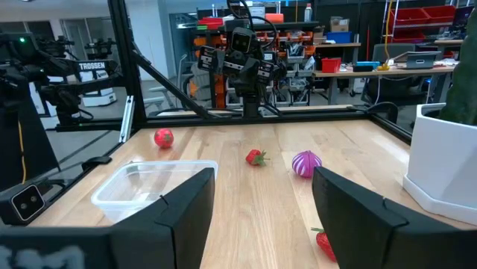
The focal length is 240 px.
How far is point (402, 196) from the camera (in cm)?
38.3
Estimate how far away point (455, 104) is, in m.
0.329
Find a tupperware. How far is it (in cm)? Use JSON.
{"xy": [149, 186], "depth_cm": 43.9}
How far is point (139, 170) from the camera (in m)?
0.425
